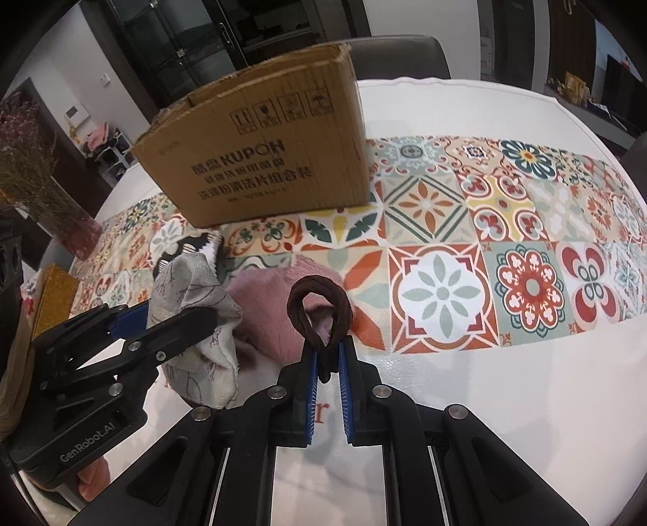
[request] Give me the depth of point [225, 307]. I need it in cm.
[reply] About 12.1 centimetres.
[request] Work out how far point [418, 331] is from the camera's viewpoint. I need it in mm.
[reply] About 181 millimetres.
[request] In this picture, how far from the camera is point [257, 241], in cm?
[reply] About 26.6 centimetres.
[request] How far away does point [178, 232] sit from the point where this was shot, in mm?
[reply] About 324 millimetres.
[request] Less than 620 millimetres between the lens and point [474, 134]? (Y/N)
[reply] Y.
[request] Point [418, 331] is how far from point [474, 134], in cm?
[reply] About 30.8 centimetres.
